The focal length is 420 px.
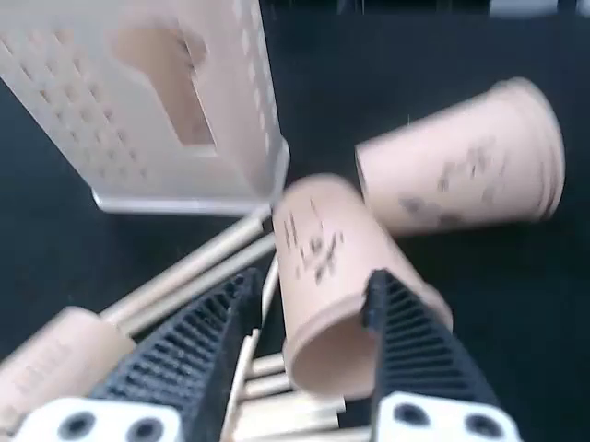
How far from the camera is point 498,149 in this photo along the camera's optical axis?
0.196m

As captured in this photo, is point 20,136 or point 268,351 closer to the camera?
point 268,351

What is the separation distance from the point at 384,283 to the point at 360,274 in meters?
0.039

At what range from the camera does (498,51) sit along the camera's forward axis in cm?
32.9

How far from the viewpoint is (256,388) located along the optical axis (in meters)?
0.214

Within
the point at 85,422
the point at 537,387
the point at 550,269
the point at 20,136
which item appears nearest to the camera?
the point at 85,422

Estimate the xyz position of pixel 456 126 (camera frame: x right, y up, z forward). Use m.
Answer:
(0.081, 0.043, 0.204)

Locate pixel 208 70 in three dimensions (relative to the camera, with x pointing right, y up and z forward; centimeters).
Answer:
(-3.7, 6.6, 19.2)

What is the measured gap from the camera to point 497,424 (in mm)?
74

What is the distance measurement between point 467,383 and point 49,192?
1.082 ft

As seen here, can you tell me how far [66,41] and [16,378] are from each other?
146mm

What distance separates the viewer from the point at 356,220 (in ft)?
0.624

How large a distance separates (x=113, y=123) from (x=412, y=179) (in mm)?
164

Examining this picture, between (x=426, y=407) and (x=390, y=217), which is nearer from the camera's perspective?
(x=426, y=407)

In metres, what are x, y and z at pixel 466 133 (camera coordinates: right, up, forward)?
(0.084, 0.039, 0.201)

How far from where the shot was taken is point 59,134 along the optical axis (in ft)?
0.813

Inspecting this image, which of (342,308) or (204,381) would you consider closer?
(204,381)

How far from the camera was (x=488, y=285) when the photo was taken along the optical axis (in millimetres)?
224

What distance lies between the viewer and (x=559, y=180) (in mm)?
198

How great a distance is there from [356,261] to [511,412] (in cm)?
10.4

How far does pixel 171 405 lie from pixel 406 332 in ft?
0.176

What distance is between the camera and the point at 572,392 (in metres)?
0.189

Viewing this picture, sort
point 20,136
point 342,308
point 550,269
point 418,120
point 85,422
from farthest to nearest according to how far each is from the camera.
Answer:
point 20,136, point 418,120, point 550,269, point 342,308, point 85,422
